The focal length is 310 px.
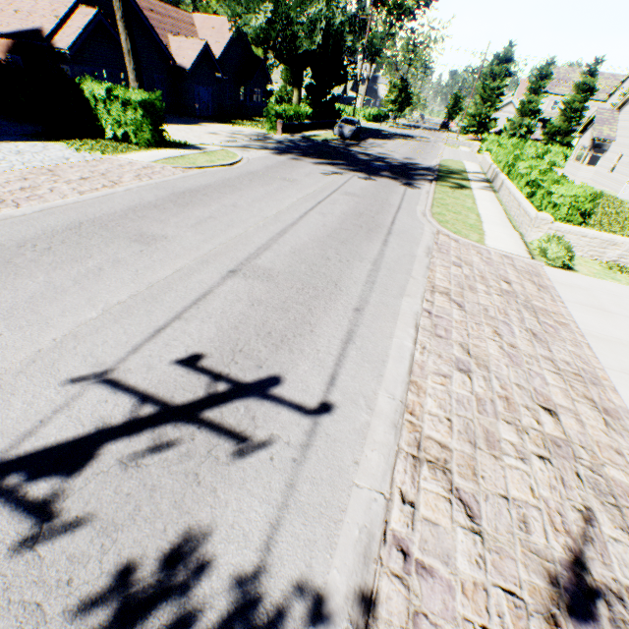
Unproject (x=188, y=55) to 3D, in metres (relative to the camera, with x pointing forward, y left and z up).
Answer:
(25.47, 10.23, 20.97)

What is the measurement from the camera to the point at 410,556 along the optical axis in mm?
2783

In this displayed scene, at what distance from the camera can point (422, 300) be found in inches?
258

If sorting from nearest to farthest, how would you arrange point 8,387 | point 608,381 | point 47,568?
point 47,568 < point 8,387 < point 608,381

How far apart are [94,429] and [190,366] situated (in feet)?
4.07

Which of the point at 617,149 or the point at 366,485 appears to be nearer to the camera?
the point at 366,485

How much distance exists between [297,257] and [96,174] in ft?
26.3

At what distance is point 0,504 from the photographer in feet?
8.89

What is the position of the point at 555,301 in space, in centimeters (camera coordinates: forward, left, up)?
(743, -570, 31)

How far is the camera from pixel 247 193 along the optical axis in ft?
36.4

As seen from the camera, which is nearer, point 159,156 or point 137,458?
point 137,458

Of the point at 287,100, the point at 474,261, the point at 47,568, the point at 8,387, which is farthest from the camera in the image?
the point at 287,100

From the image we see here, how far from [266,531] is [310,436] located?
1.04 metres

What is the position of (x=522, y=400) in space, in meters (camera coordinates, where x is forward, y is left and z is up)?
(4.51, -2.98, -1.23)

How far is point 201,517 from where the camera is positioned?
9.29ft

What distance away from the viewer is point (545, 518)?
319 cm

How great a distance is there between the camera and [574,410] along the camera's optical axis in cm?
454

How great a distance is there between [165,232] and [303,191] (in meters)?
6.38

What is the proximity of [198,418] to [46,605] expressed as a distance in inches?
68.5

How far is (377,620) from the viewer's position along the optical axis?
242cm

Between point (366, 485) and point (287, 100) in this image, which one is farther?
point (287, 100)

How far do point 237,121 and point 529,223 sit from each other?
89.3 ft

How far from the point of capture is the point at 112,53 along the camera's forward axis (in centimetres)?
1981
